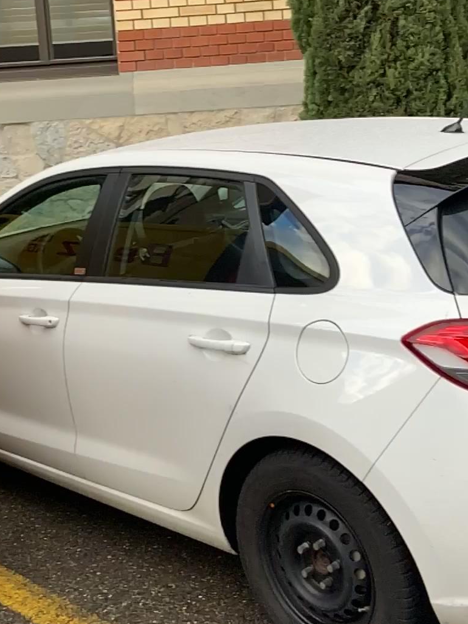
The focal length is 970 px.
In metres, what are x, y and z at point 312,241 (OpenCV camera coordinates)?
(0.22, -0.20, 2.77)

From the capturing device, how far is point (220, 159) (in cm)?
306

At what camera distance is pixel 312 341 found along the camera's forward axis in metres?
2.67

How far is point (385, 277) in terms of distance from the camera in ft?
8.47

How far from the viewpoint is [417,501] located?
2455 millimetres

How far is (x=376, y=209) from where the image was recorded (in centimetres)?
266

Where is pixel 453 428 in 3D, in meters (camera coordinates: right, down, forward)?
(0.53, 0.28, 2.41)

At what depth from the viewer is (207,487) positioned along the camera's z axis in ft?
9.95

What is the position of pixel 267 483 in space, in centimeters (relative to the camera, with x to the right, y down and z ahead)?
(9, 48, 284)

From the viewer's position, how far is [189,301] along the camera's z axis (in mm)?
3013

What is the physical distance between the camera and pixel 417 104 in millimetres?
4844

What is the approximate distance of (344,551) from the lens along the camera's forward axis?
8.83ft
